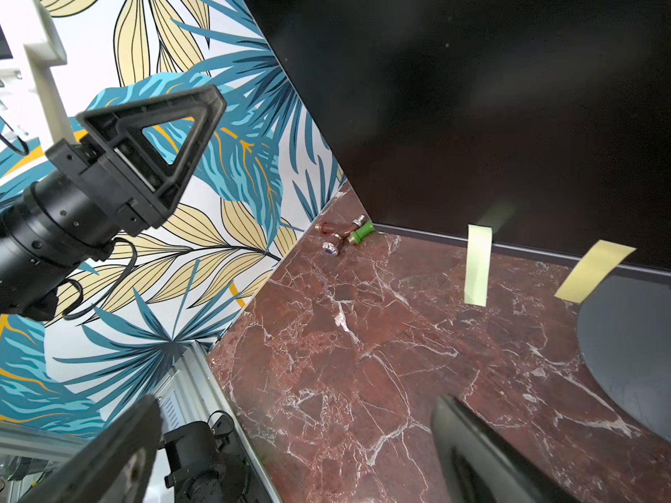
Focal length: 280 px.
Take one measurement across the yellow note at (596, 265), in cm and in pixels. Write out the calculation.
Physical size ≈ 6.8 cm
Edges: (562, 298), (618, 244)
Size in pixels = √((618 − 562)² + (298 − 244)²) = 78 px
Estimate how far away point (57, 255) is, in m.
0.197
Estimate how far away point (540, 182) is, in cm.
19.6
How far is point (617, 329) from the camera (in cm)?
32.3
